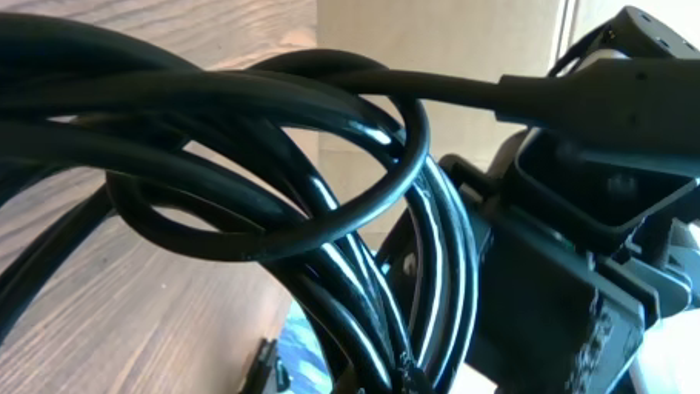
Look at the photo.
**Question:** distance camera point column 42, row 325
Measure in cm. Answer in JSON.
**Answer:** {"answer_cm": 26.2}

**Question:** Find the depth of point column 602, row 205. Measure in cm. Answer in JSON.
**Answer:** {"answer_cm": 15.8}

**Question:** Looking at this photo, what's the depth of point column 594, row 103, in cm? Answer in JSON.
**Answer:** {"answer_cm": 10.0}

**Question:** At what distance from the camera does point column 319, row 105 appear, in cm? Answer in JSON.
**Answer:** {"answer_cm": 7.8}

